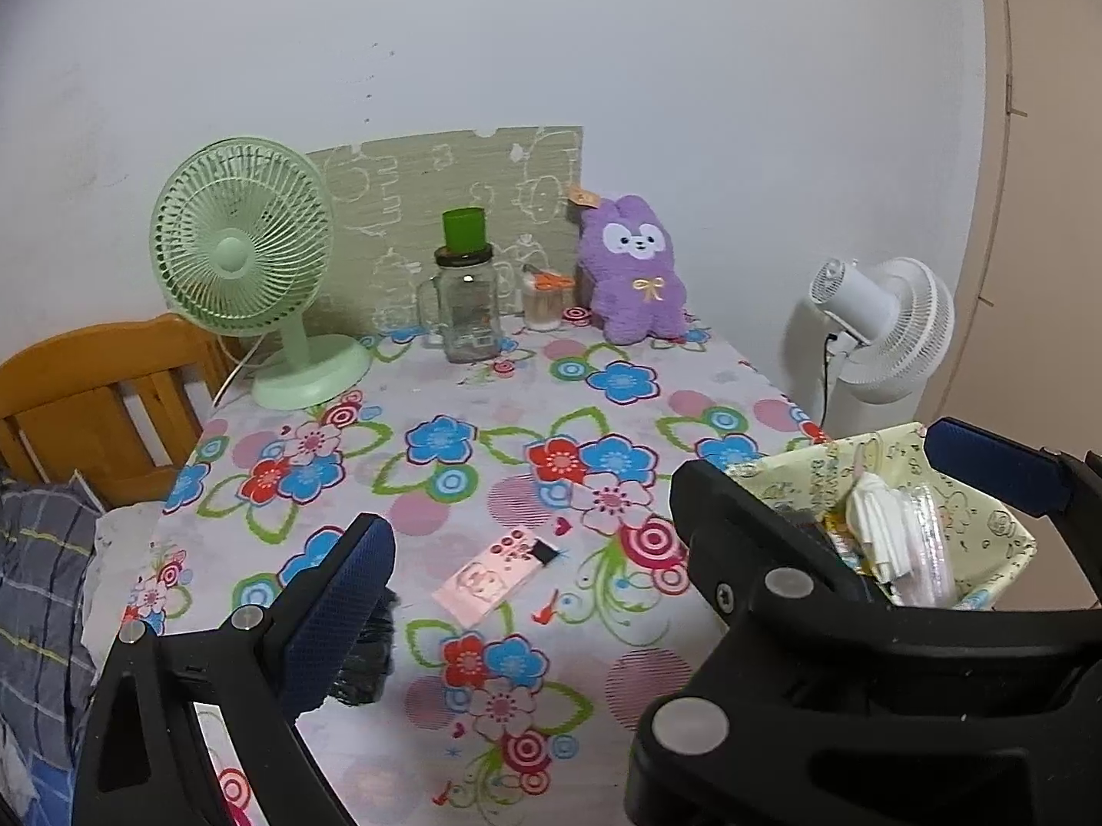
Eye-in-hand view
Prompt: To put a marker next to the purple plush toy at (x=622, y=248) on the side nearest the green desk fan at (x=242, y=230), should it go on the right or left of the purple plush toy at (x=622, y=248) in the photo?
Options: left | right
Response: left

Prompt: If the green desk fan at (x=242, y=230) slid steadily leftward across the picture while the green lid at (x=464, y=223) stayed put, would their side-to-side gap shrink at first?
Options: no | yes
Response: no

